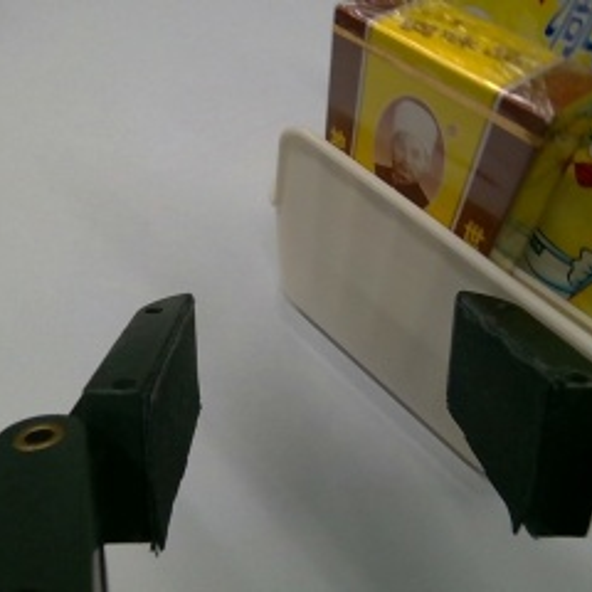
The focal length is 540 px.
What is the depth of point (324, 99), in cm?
32.6
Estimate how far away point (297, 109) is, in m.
0.319
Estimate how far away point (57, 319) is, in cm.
21.8
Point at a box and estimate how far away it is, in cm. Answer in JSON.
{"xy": [460, 104], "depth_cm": 12.0}
